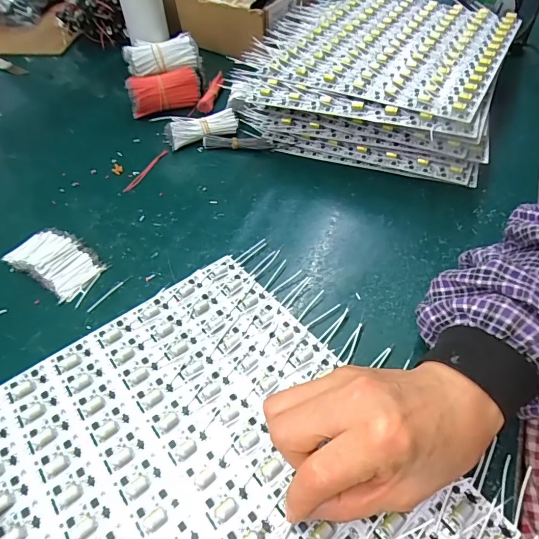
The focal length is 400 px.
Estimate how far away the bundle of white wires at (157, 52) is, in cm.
54.4
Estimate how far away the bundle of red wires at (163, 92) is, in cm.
54.8
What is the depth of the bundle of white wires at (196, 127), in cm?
51.3
